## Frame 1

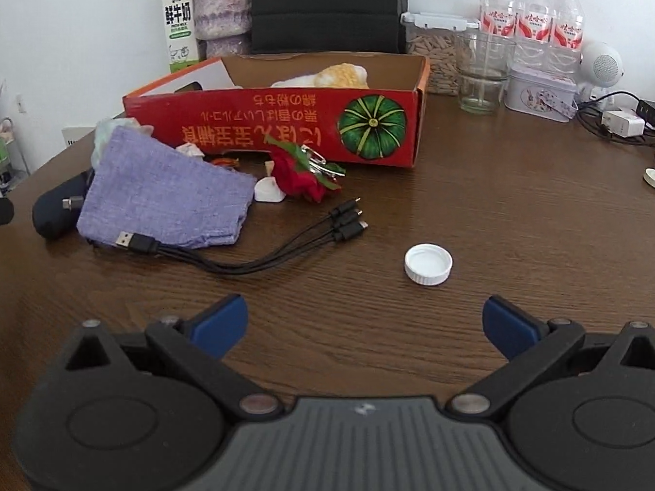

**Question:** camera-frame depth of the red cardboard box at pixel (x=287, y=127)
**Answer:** 315 millimetres

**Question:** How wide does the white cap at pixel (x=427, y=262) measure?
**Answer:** 31 millimetres

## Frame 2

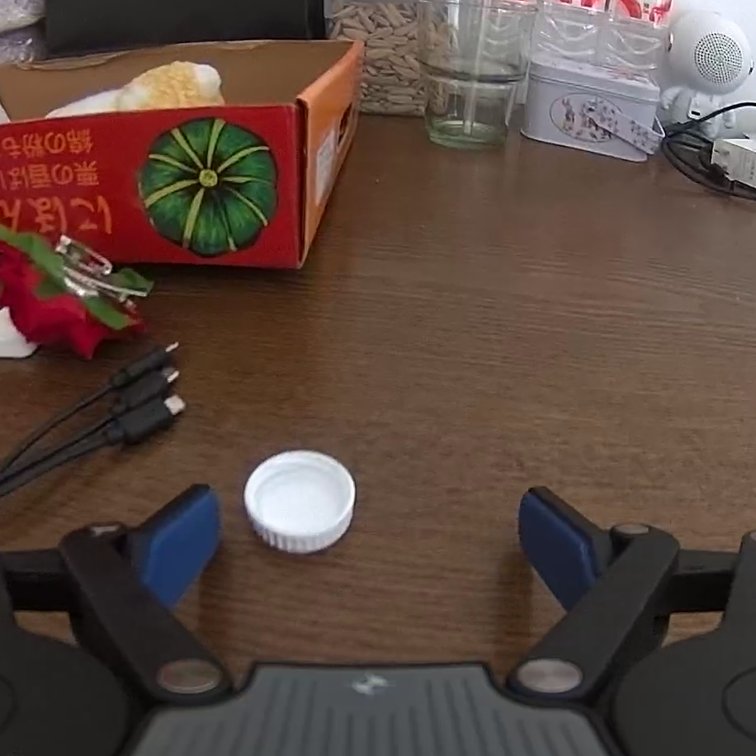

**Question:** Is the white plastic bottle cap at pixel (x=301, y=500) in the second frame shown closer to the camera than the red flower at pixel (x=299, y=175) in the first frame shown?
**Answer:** yes

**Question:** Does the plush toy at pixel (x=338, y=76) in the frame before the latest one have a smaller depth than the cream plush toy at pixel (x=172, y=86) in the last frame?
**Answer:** no

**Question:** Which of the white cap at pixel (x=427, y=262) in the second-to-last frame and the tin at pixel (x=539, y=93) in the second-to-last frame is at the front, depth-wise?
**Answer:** the white cap

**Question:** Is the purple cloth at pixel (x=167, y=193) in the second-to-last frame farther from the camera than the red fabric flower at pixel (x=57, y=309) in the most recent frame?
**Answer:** yes

